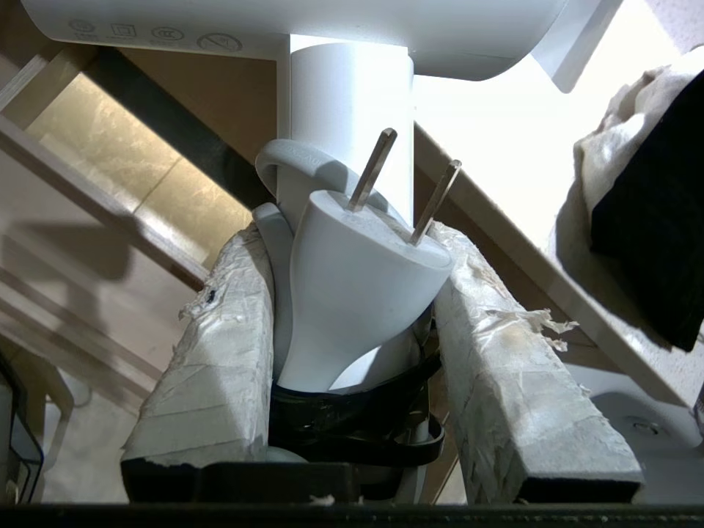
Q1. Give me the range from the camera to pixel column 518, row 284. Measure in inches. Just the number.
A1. 20.0

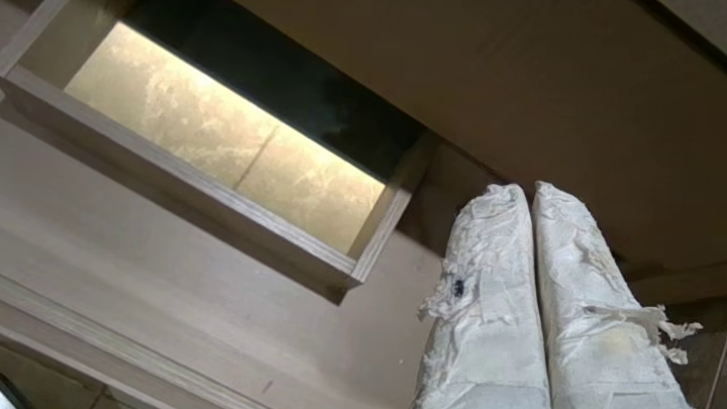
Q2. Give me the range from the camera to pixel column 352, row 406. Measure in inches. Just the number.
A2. 30.5

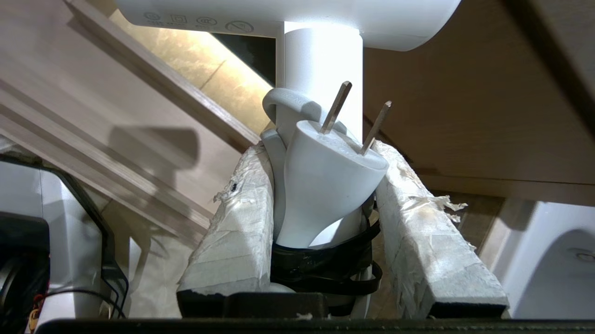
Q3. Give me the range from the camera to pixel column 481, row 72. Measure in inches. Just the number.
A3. 13.4

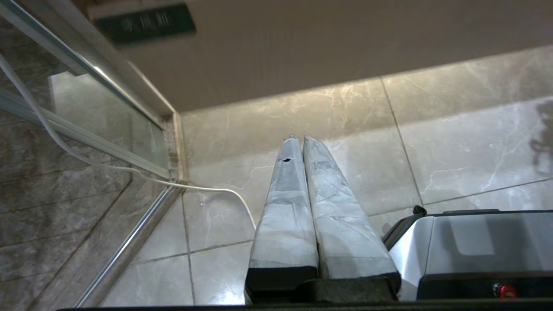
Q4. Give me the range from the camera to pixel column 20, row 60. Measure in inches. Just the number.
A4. 12.3

